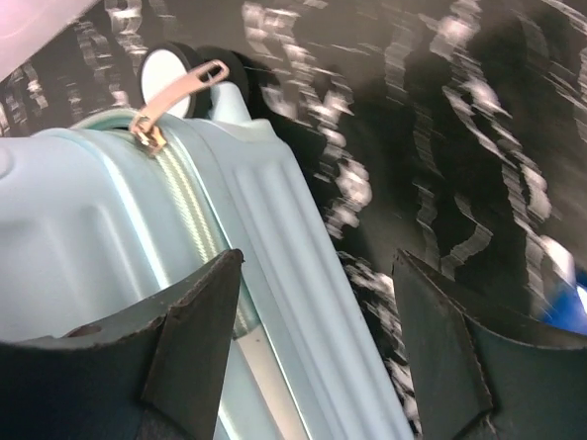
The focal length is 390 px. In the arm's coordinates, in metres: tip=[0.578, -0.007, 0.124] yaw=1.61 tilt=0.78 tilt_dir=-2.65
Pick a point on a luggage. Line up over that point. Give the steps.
Luggage: pixel (120, 202)
Going straight down, the gripper lands at: (384, 208)
Offset right in the picture ≈ -0.063 m
Offset up in the picture ≈ 0.022 m
Picture right, in the arm's axes = (cos(yaw), sin(yaw)) = (cos(1.61), sin(1.61)) = (-0.039, 0.999)
Picture up, in the arm's axes = (-sin(yaw), cos(yaw)) = (-0.999, -0.039)
Move = offset right · picture right + offset up · picture up = -0.063 · (-0.039, 0.999) + 0.022 · (-0.999, -0.039) = (-0.020, -0.064) m
Goal = tip + move = (0.578, -0.007) + (-0.020, -0.064) = (0.558, -0.071) m
Distance to move = √((-0.020)² + (-0.064)²) = 0.067 m
Lined up before the move (within 0.02 m)? 0.067 ≥ 0.02, so no
